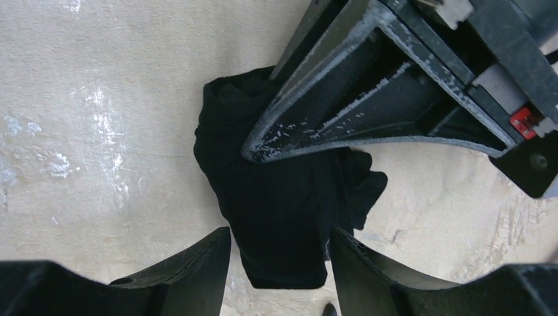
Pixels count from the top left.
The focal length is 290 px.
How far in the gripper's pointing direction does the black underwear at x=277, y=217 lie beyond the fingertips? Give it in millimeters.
Close to 6 mm.

